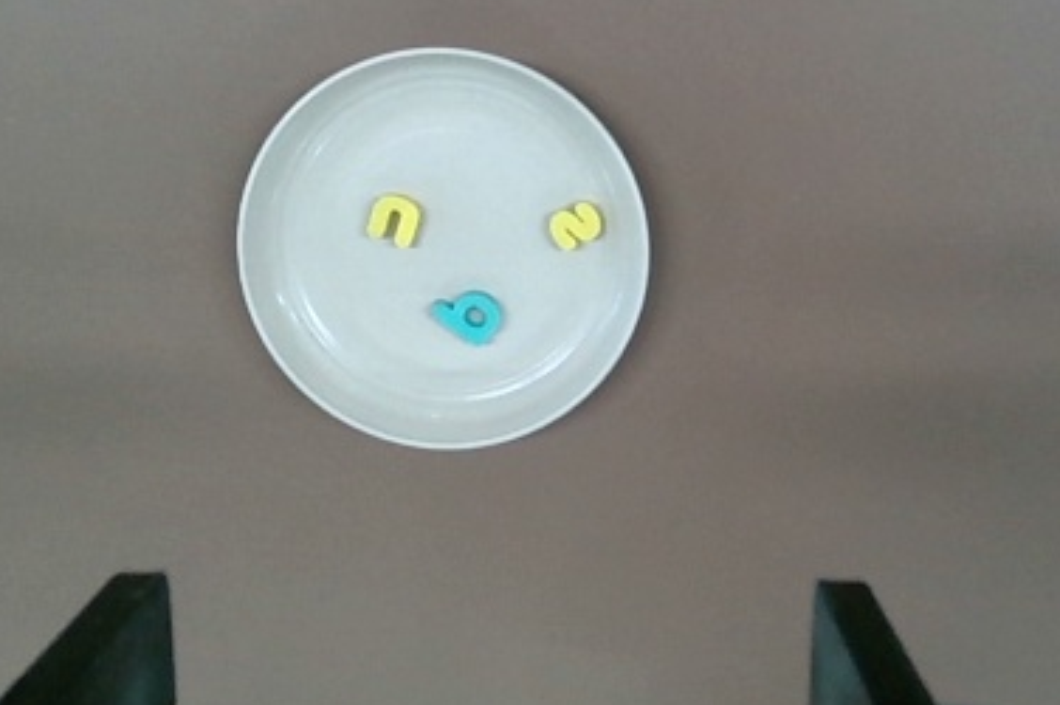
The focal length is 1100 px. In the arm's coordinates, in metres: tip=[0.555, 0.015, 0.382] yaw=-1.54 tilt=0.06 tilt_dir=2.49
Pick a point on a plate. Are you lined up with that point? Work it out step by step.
Plate: at (444, 224)
Going straight down, the gripper lands at: (574, 202)
Offset right in the image ≈ -0.065 m
Offset up in the image ≈ -0.011 m
Image right, in the arm's axes = (cos(yaw), sin(yaw)) = (cos(-1.54), sin(-1.54)) = (0.031, -1.000)
Image up, in the arm's axes = (-sin(yaw), cos(yaw)) = (1.000, 0.031)
Move = offset right * image right + offset up * image up = -0.065 * (0.031, -1.000) + (-0.011) * (1.000, 0.031) = (-0.013, 0.065) m
Target = tip + move = (0.555, 0.015) + (-0.013, 0.065) = (0.542, 0.080) m
Distance to move = sqrt((-0.013)^2 + 0.065^2) = 0.066 m
Lined up (within 0.02 m)? 0.066 >= 0.02, so no
